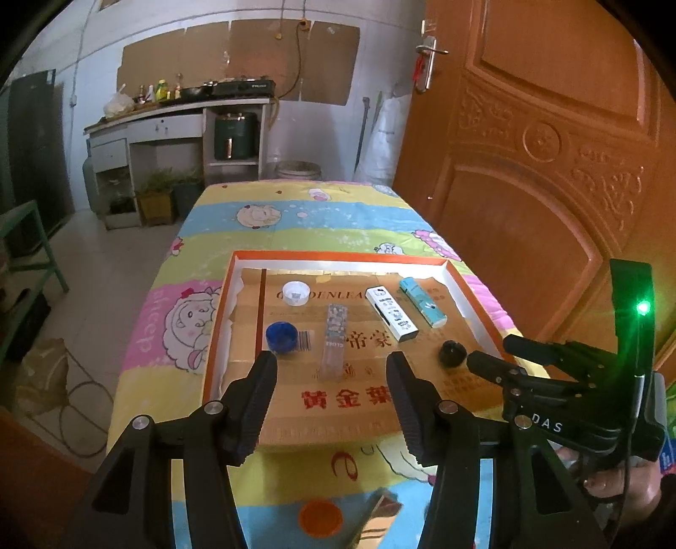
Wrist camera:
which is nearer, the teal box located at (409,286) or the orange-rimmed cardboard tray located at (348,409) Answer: orange-rimmed cardboard tray
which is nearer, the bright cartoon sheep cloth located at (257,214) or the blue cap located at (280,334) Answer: blue cap
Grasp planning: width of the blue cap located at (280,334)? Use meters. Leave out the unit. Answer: 0.030
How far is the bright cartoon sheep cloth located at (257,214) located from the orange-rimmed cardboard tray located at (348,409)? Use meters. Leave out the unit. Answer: 0.390
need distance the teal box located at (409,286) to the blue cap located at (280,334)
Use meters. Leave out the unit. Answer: 0.179
